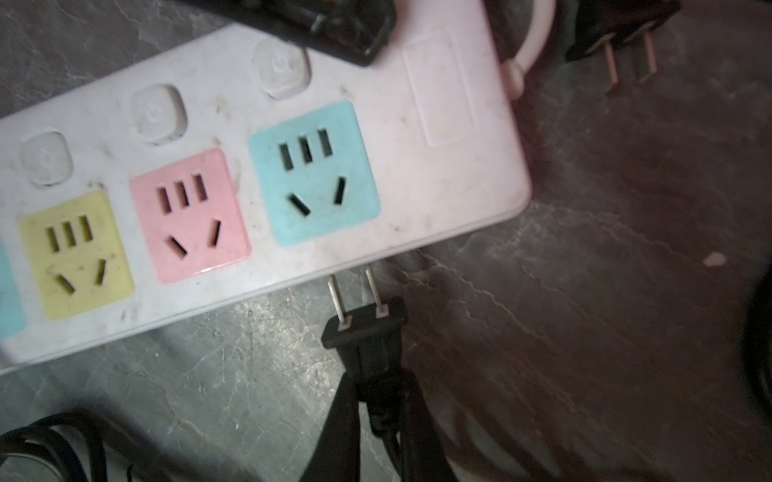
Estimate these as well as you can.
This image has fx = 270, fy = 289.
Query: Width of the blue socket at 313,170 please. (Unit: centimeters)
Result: 3.3 centimeters.
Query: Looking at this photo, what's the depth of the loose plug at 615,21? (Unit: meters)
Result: 0.088 meters.
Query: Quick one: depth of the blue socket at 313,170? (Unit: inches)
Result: 3.2 inches.
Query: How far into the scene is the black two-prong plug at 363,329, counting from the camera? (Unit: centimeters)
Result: 8.3 centimeters.
